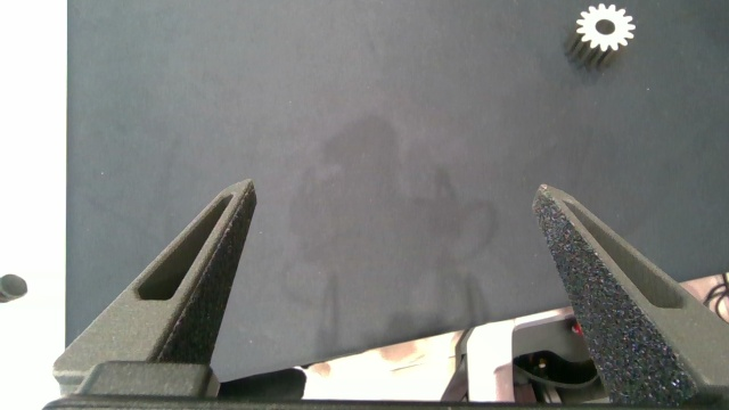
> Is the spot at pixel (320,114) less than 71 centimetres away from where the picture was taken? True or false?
True.
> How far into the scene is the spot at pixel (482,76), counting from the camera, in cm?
31.0
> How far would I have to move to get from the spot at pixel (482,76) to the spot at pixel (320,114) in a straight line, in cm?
14.0
